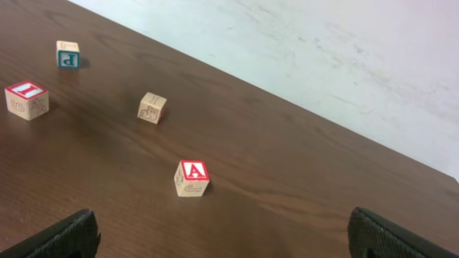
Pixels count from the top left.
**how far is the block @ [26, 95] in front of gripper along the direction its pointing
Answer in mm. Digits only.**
205

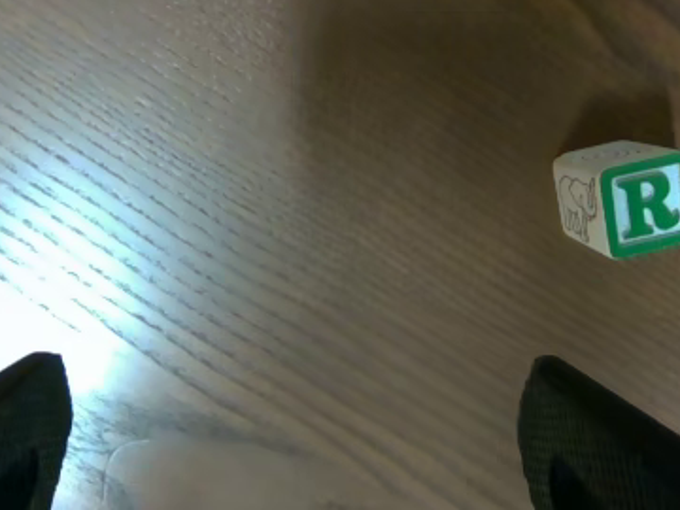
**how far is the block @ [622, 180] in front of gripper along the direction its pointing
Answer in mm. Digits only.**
96

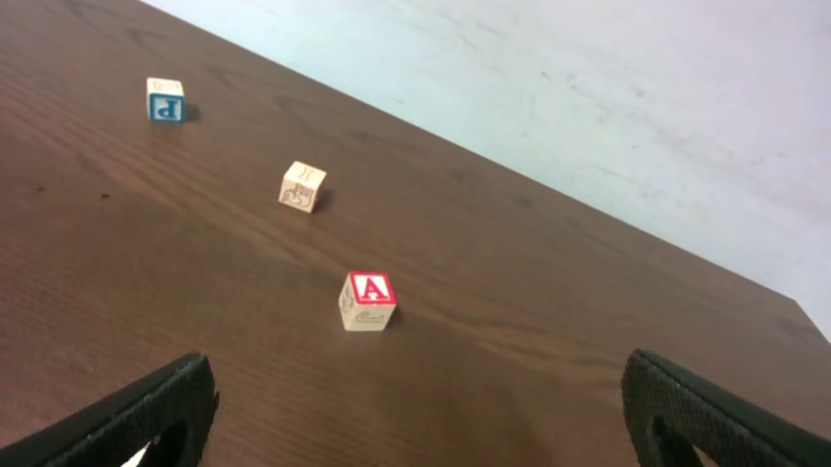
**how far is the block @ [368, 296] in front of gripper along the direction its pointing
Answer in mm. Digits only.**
171

